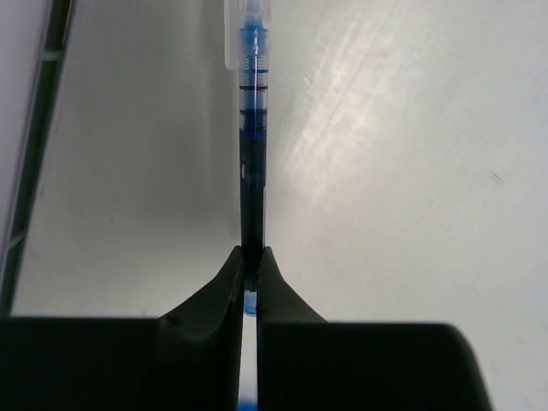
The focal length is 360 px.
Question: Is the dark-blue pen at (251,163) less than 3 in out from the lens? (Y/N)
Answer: N

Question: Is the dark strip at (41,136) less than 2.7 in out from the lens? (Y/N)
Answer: N

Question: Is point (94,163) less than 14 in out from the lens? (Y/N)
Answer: Y

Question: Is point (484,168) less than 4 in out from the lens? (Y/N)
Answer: N

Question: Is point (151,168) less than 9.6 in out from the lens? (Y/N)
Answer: Y

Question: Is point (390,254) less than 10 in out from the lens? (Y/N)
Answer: Y

